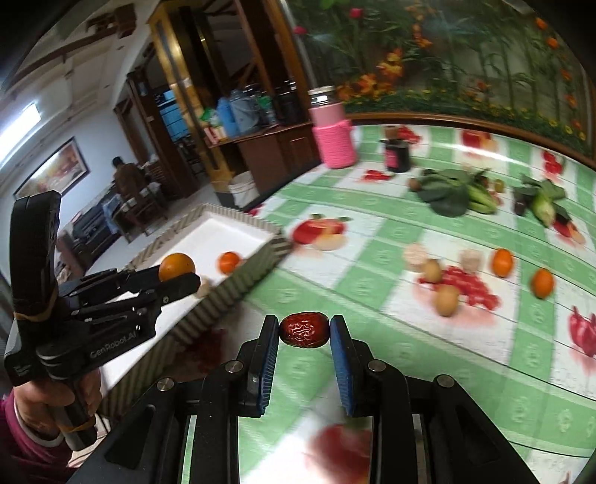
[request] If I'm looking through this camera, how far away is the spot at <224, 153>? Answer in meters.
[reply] Roughly 1.842 meters.
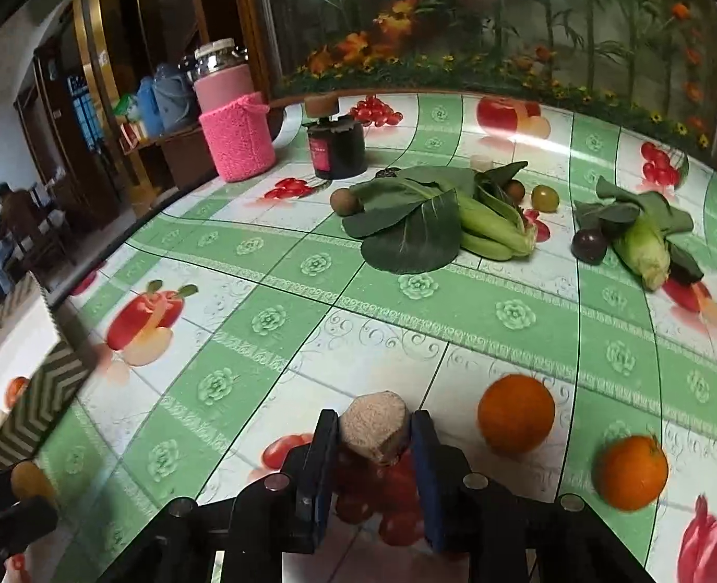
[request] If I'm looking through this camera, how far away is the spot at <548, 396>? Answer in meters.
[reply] Roughly 0.099 meters.
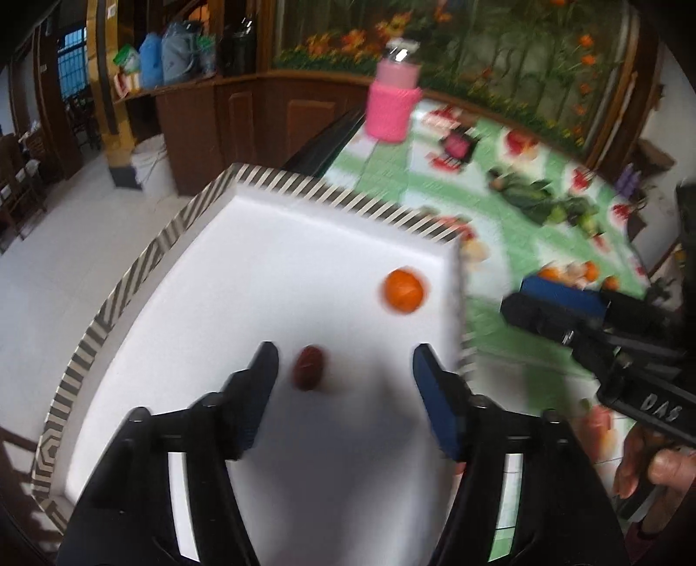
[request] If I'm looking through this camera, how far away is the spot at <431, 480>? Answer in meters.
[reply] Roughly 0.120 meters.
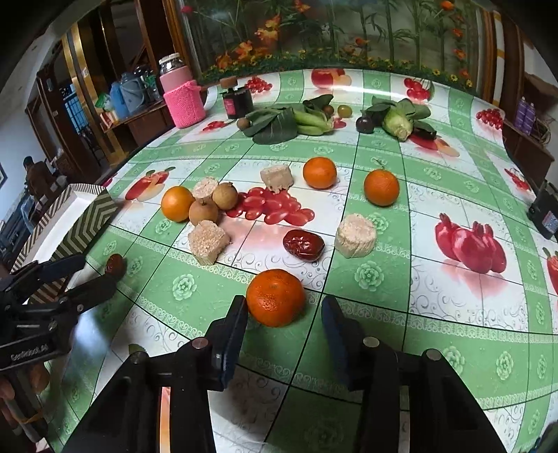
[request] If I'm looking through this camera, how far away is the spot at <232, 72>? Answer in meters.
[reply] Roughly 0.937 meters.
